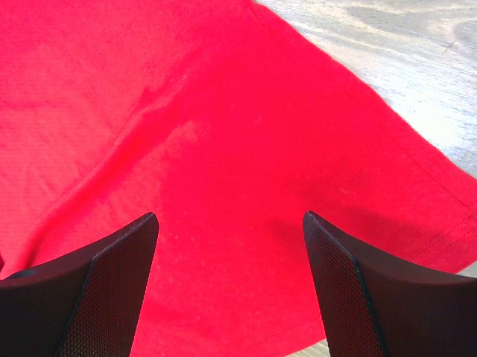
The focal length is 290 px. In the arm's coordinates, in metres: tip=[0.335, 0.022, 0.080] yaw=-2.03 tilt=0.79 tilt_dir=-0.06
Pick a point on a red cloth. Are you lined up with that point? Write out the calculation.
Red cloth: at (192, 111)
Going straight down, the gripper lands at: (266, 192)
Gap right in the picture ~ -0.057 m
Gap up in the picture ~ 0.060 m
Picture right, in the arm's axes = (cos(yaw), sin(yaw)) = (cos(-2.03), sin(-2.03)) = (-0.443, -0.896)
Picture up, in the arm's axes = (-sin(yaw), cos(yaw)) = (0.896, -0.443)
Move = gap right * picture right + gap up * picture up = -0.057 * (-0.443, -0.896) + 0.060 * (0.896, -0.443) = (0.079, 0.024) m
Goal = tip + move = (0.335, 0.022) + (0.079, 0.024) = (0.414, 0.046) m
Length of the move = sqrt(0.079**2 + 0.024**2) = 0.083 m
Lined up (within 0.02 m)? 0.083 >= 0.02, so no
